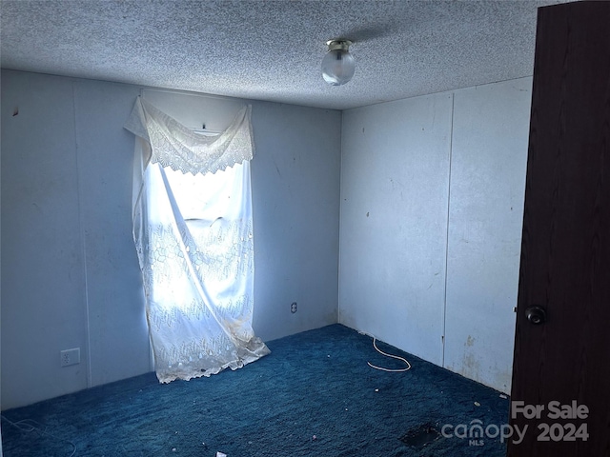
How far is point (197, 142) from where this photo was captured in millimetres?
3260

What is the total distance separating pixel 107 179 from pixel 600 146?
285 centimetres

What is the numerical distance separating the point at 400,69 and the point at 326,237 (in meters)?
2.00

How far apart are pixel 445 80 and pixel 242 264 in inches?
82.5

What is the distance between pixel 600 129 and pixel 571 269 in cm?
46

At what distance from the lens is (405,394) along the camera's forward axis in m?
2.95

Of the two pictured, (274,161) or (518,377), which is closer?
(518,377)

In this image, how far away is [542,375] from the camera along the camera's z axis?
1467 millimetres

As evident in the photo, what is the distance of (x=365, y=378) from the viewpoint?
3.19 metres

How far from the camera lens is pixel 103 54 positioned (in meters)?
2.26

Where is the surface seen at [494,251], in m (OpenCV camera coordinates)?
(1.33, 0.16, 2.99)

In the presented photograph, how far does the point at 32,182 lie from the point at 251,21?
1881 millimetres

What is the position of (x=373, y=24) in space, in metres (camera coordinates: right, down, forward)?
(0.29, -0.87, 1.80)

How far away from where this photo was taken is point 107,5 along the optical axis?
160 cm

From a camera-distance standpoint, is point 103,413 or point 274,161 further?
point 274,161

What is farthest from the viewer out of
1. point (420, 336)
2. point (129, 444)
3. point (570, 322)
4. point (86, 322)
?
point (420, 336)

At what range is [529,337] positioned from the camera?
148cm

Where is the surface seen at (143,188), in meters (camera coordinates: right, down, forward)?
(-1.18, -0.29, 3.09)

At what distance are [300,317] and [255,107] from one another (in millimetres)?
2005

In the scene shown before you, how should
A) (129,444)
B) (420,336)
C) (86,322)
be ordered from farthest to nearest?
(420,336), (86,322), (129,444)

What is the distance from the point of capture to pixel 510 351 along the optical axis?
2904mm

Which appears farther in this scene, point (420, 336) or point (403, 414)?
point (420, 336)

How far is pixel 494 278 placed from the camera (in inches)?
118
